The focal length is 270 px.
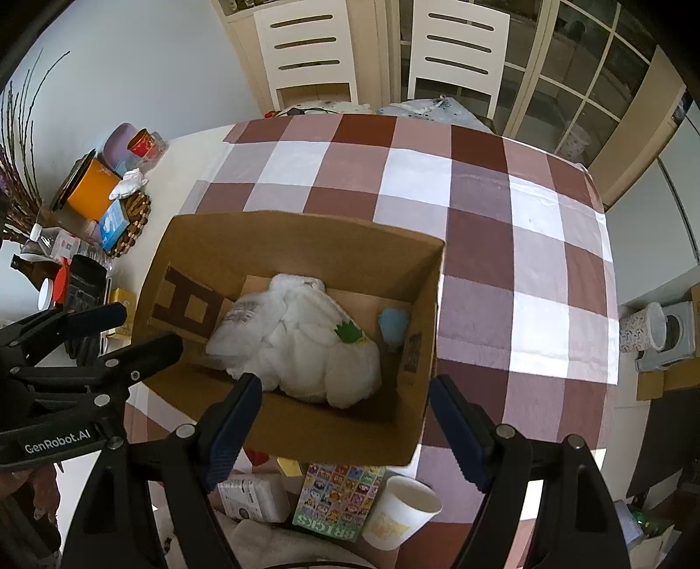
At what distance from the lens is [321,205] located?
12.24 inches

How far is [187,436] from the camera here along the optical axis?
0.07 metres

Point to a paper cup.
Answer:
(404, 512)

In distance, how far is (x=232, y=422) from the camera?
0.08 metres

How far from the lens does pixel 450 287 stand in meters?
0.27

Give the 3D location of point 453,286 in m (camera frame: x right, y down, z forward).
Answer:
(0.107, -0.012, 0.268)

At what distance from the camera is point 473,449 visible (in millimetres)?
72

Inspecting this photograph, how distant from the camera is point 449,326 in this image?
0.852ft

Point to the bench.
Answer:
(458, 54)

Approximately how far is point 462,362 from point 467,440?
0.617 feet

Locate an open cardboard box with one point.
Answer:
(302, 245)

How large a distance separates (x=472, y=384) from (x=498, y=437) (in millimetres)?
191

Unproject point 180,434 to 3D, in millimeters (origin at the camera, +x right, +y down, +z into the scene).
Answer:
(-56, 45, 68)

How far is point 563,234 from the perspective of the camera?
26.6cm

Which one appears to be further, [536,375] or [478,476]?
[536,375]

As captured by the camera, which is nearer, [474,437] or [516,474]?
[516,474]

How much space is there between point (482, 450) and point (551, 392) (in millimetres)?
244

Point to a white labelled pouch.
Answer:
(251, 496)

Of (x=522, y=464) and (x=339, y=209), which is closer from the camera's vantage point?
(x=522, y=464)

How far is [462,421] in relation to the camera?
0.271ft

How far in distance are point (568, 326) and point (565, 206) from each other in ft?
0.57
